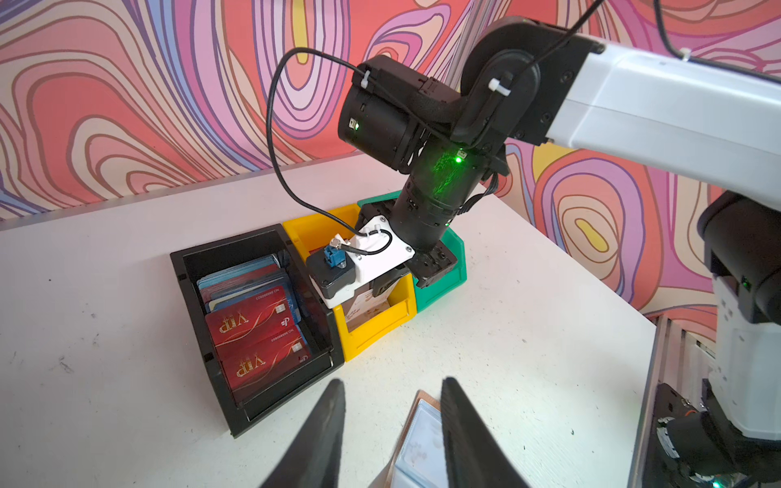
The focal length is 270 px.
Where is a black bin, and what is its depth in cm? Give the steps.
Position in the image: (196, 261)
Opposite edges: (234, 236), (288, 399)
Size in the image = √((288 - 234)² + (399 - 236)²) = 172 px
Actual size ≈ 18.6 cm
Distance from the camera = focal length · actual size / size in the image = 270 · 18.6 / 172 = 29.2 cm
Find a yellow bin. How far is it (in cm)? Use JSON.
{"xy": [310, 231], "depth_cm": 40.0}
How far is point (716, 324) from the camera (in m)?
0.550
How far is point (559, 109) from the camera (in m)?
0.187
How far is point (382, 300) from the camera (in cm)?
39.9
